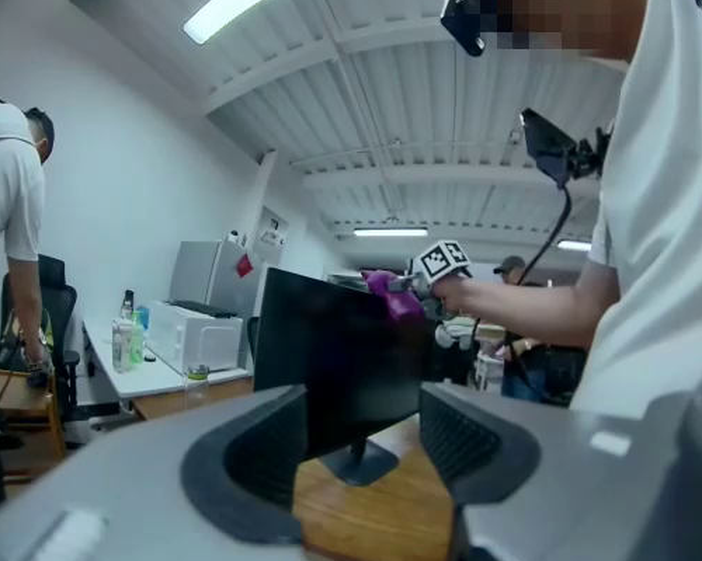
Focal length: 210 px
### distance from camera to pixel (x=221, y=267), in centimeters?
132.0 centimeters

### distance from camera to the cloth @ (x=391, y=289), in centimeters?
49.6 centimeters

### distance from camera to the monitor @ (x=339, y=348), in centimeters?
39.3 centimeters

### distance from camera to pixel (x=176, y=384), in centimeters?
57.9 centimeters

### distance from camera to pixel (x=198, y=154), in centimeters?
148.2 centimeters

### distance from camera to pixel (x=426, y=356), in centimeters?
60.9 centimeters

